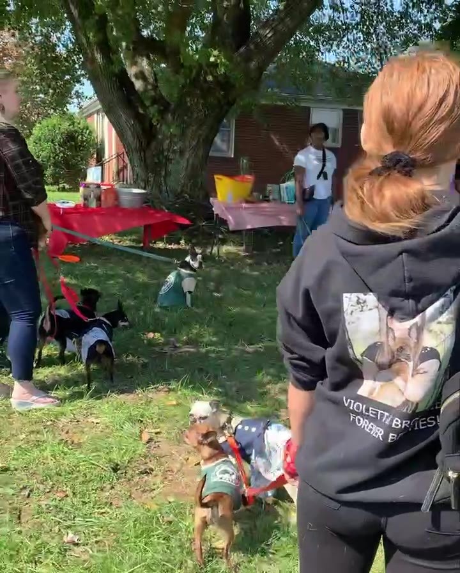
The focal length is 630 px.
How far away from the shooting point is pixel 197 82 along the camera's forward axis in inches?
385

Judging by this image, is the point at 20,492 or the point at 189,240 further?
the point at 189,240

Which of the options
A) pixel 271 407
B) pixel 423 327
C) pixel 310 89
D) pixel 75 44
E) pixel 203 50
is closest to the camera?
pixel 423 327

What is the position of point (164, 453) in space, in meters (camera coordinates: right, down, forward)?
(-0.35, 0.90, 3.40)

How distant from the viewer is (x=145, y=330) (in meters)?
5.38

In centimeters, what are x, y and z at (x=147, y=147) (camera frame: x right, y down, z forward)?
(-138, -234, 1058)

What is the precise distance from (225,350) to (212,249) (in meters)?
4.46

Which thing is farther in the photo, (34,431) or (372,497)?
(34,431)

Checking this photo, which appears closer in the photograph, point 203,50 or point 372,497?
point 372,497

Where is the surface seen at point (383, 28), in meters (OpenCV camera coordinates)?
(3.41, -5.74, 13.97)

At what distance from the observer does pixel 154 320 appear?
5590 mm

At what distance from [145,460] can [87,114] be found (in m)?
27.5

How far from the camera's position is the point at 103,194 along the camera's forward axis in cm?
890

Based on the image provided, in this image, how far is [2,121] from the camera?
3.32 meters

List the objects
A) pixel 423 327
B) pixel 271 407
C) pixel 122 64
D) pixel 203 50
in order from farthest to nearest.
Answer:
pixel 122 64, pixel 203 50, pixel 271 407, pixel 423 327

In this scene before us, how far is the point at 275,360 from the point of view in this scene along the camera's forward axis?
191 inches

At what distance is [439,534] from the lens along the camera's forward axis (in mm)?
1196

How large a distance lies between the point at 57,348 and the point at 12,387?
0.79 meters

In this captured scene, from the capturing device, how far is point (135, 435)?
355 centimetres

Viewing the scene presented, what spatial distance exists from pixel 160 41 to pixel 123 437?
27.8 ft

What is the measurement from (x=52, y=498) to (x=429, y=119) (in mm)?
2575

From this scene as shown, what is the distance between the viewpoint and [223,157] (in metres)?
19.0

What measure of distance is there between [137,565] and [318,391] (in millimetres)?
1604
